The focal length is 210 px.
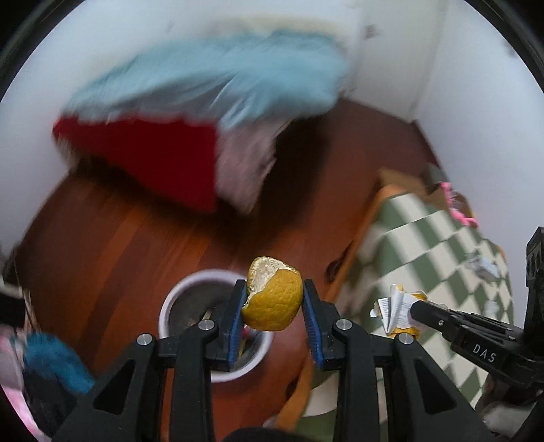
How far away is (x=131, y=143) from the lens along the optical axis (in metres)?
0.657

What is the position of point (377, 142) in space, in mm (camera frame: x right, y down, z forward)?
(847, -721, 1444)

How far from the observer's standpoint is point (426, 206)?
1.432 ft

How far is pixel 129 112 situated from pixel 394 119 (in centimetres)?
252.6

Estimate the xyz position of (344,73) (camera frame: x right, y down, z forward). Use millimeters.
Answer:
(578, -1277, 1269)

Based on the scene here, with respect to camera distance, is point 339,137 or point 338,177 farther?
point 339,137

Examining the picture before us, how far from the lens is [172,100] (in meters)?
0.451

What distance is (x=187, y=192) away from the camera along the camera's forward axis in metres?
0.759

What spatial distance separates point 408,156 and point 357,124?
1.777 feet

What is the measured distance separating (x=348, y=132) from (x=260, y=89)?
1.322 m

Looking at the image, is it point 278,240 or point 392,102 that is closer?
point 278,240

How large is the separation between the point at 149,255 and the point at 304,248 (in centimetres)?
65.4

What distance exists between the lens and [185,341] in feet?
0.214

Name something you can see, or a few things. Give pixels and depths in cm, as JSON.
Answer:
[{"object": "orange peel", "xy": [272, 299], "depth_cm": 9.9}, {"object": "white bin", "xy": [177, 299], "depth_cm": 43.8}, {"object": "wooden floor", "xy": [112, 244], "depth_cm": 76.2}, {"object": "bed", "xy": [189, 112], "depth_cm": 47.2}]

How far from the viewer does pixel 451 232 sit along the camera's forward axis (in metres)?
0.395

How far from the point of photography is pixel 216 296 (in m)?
0.552

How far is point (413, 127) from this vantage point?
1865 mm
